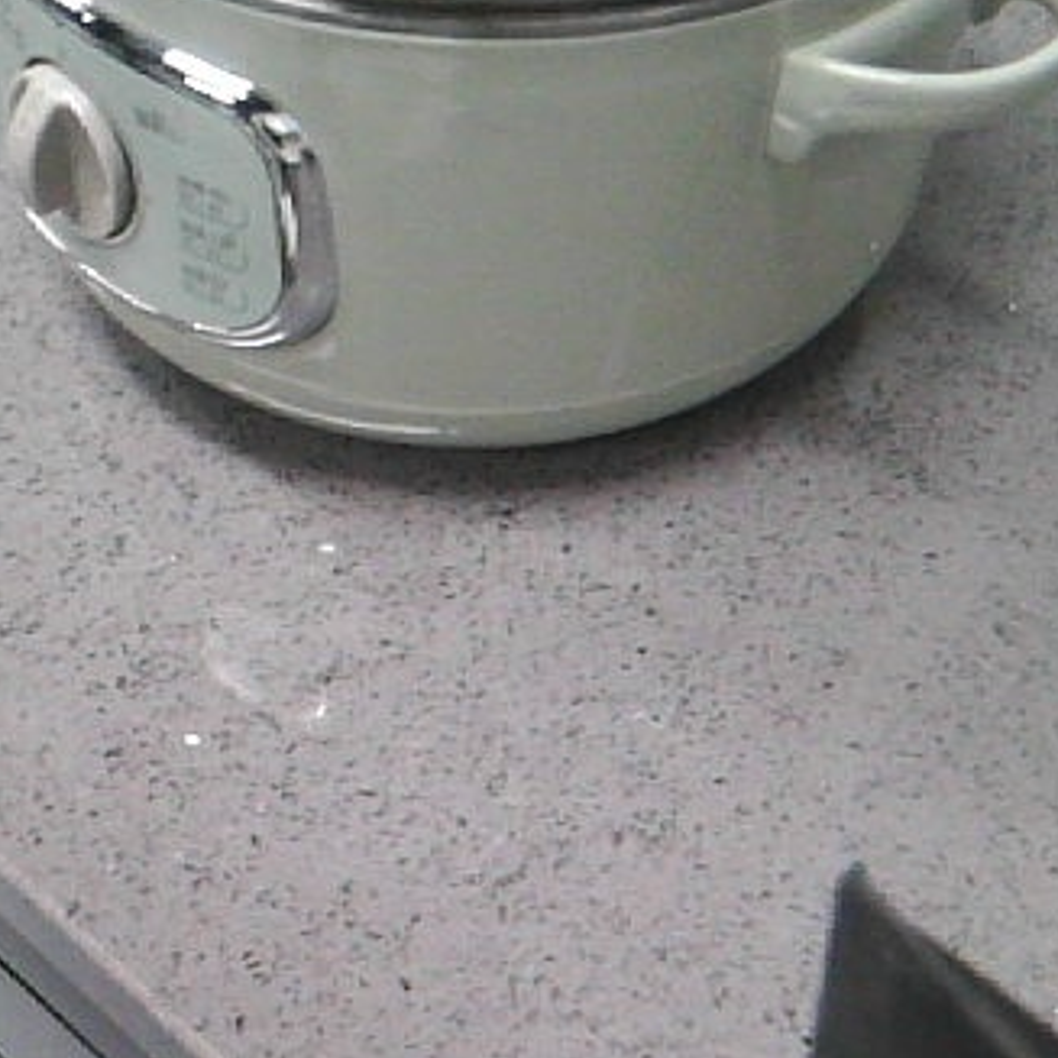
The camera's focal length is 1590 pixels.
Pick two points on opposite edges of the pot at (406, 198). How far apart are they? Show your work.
Physical size ≈ 20.8 cm
Edge pixels: (4, 160), (923, 160)
Size in the image = 923 - 4 = 919 px
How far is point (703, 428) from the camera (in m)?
0.42
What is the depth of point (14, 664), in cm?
37.6
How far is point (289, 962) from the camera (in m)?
0.33
